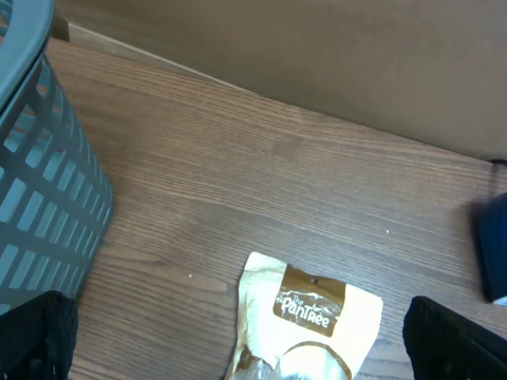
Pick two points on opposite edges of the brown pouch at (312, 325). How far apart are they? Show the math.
True span ≈ 14.8 cm
Endpoints: (238, 315), (376, 335)
Apparent span = √((376 - 238)² + (335 - 315)²) = 139 px
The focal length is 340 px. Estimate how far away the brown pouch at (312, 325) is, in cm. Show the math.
Depth = focal length × true span / apparent span = 340 × 14.8 / 139 = 36.2 cm
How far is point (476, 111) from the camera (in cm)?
39.0
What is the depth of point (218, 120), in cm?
46.8
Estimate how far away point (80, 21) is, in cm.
54.5
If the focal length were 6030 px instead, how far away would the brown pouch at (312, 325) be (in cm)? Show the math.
Depth = focal length × true span / apparent span = 6030 × 14.8 / 139 = 642.0 cm
